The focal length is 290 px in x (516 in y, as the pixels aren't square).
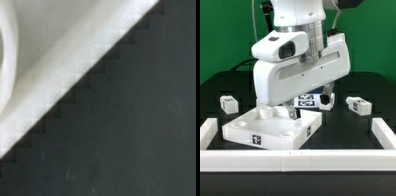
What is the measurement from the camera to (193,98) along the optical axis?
6.52 inches

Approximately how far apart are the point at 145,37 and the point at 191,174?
0.184 feet

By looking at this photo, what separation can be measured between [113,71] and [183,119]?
45 mm

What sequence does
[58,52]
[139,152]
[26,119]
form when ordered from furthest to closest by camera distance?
[139,152]
[58,52]
[26,119]

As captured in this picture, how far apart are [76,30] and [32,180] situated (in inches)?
1.99

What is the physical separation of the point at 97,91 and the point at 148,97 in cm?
2.9

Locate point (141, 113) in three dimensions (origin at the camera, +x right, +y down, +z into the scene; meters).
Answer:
(0.024, 0.005, 0.160)

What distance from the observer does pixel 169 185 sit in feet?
0.564

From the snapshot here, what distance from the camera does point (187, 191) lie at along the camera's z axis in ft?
0.575

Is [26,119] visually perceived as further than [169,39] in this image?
No

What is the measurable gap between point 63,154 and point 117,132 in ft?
0.098

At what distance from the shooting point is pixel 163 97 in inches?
6.36

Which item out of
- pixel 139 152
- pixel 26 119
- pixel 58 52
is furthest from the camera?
pixel 139 152

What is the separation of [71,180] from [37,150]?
0.068 feet

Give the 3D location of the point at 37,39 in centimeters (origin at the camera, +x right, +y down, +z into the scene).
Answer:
(-2.9, -1.6, 14.0)

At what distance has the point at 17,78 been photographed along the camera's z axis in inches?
5.54

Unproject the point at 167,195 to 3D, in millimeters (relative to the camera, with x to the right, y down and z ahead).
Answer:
(40, 32, 173)

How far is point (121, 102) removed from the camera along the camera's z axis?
0.156 m

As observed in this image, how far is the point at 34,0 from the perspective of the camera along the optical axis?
0.137m

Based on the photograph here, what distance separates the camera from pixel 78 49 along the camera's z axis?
11.6cm

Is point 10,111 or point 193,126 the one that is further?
point 193,126

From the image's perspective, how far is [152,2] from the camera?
0.382 ft
